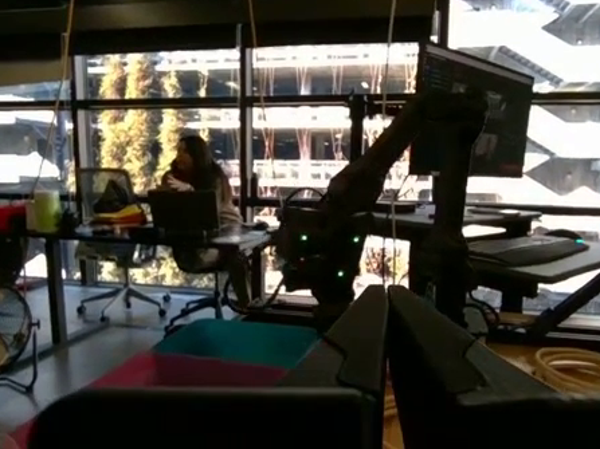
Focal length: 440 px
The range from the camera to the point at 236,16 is 3.5m.
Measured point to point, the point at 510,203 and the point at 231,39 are 2.5m apart.
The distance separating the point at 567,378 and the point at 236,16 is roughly 3.6m.
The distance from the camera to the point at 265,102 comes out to 3.5m.
